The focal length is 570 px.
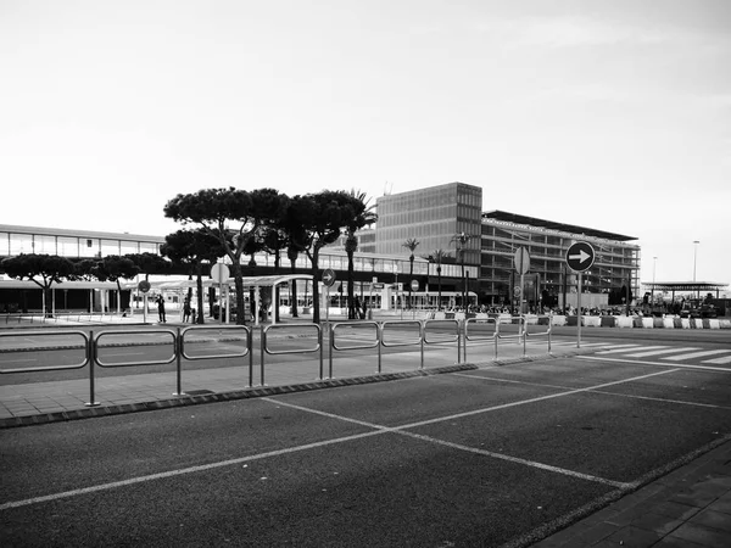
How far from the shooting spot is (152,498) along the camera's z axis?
455 cm

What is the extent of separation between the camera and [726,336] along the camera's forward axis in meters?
27.7

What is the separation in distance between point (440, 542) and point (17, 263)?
190 feet

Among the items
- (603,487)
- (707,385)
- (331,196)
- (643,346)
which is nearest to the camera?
(603,487)

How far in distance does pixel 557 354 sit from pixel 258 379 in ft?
29.6

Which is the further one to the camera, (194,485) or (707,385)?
(707,385)

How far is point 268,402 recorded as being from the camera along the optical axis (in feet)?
29.0

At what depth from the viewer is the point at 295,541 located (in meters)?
3.75

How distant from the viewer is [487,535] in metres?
3.87

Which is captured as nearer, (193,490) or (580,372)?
(193,490)

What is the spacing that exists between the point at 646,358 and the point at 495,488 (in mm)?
12913

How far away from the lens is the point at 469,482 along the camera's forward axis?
16.3 ft

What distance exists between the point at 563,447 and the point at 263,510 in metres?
3.49

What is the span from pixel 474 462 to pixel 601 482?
3.85ft

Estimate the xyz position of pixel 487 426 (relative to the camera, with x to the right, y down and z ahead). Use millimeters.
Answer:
(1550, 1936, 7168)

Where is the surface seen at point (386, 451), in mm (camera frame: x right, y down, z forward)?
(226, 1875, 5988)

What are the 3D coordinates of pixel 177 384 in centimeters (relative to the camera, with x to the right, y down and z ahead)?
(-314, 184, 944)

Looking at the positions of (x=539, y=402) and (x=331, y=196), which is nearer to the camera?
(x=539, y=402)

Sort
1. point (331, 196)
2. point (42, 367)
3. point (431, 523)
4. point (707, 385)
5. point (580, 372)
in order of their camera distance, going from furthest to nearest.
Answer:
point (331, 196), point (580, 372), point (707, 385), point (42, 367), point (431, 523)

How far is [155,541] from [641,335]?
90.8 ft

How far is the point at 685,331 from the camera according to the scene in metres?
32.6

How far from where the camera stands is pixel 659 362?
1485 centimetres

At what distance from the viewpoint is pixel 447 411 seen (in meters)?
8.18
